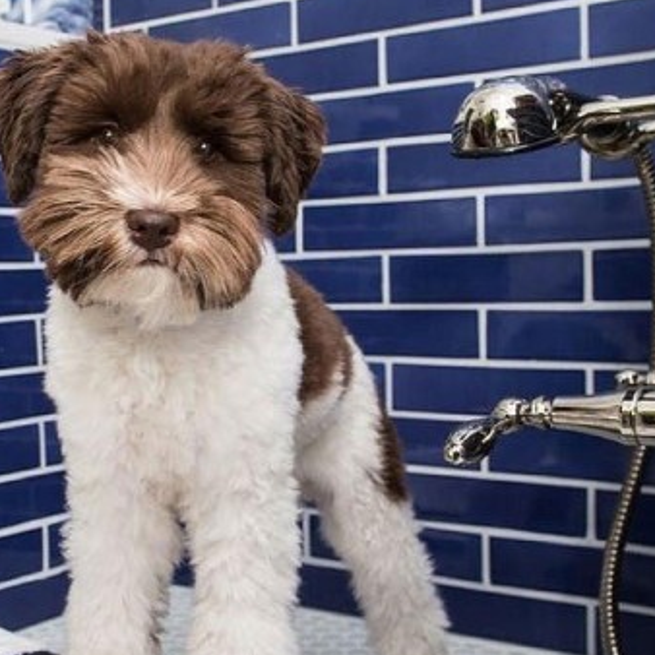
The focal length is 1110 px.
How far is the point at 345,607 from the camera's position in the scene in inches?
62.7

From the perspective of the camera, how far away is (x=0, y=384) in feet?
4.96

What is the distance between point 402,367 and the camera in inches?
60.3

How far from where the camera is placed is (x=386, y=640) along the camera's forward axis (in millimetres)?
1180

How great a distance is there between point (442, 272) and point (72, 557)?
2.23ft

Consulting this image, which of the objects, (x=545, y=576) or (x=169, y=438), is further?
(x=545, y=576)

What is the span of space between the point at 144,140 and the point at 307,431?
352 mm

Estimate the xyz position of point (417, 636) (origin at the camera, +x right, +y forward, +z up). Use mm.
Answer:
(94, 1171, -324)

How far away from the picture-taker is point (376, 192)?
60.0 inches

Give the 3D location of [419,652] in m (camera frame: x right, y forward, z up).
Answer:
(0.10, 1.17, -0.34)

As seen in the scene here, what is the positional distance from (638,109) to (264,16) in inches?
31.1

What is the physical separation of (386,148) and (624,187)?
0.32 metres

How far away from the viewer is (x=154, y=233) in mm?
858

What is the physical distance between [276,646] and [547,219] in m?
0.69

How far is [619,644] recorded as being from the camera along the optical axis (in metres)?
1.12

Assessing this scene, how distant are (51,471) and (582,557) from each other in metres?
0.75

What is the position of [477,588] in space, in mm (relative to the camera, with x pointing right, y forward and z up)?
(199, 1496, -348)

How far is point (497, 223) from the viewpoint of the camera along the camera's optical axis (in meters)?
1.44

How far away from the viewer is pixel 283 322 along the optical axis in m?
1.02

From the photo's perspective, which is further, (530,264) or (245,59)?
(530,264)

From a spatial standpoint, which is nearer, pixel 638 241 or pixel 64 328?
pixel 64 328
